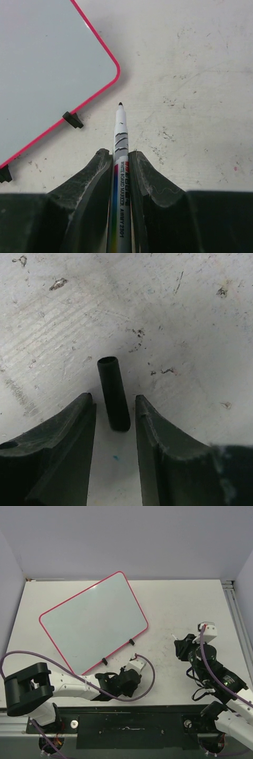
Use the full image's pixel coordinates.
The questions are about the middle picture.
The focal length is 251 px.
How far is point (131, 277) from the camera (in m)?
0.143
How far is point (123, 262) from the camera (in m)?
0.142
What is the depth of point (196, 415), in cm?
15.7
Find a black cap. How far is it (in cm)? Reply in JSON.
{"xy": [112, 382], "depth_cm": 14.1}
